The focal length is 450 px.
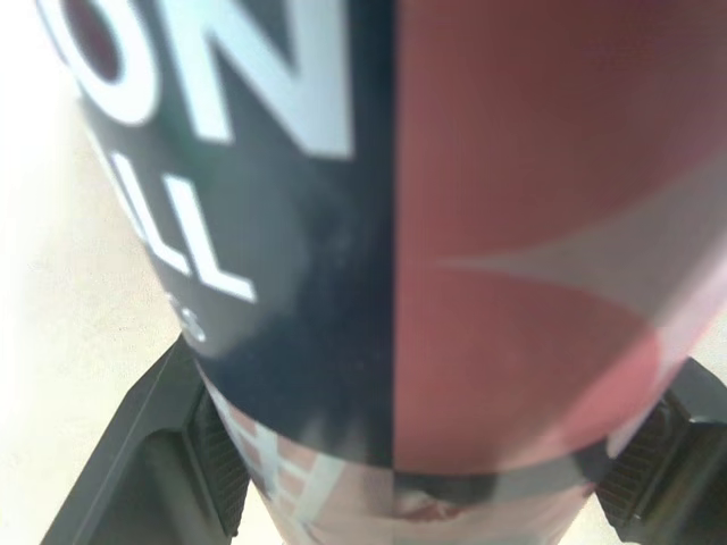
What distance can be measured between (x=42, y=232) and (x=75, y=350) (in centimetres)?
3.8

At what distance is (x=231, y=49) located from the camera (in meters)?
0.03

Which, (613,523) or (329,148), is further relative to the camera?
(613,523)

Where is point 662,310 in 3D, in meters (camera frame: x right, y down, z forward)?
(0.030, 0.004, 0.045)

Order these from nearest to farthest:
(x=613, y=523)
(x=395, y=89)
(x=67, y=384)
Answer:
(x=395, y=89) < (x=613, y=523) < (x=67, y=384)

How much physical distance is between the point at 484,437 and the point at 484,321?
0.02m

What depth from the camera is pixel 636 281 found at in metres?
0.04

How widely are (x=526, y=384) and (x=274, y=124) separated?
0.04 meters

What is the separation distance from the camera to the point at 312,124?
0.113ft

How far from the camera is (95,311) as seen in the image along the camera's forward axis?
0.13 m

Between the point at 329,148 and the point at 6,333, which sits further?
the point at 6,333

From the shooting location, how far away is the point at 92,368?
12.4 cm

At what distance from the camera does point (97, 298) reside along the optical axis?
5.04 inches

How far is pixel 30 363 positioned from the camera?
0.412ft

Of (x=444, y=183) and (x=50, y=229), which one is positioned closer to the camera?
(x=444, y=183)

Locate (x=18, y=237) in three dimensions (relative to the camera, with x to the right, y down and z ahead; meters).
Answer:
(-0.104, -0.010, 0.132)

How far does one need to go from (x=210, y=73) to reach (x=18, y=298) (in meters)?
0.13

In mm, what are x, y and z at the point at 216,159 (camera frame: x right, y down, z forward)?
(-13, -10, 38)

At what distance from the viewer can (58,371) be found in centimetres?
12.5

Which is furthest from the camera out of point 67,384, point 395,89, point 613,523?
point 67,384

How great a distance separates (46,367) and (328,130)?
0.433 feet

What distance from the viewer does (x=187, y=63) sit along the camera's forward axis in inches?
1.35
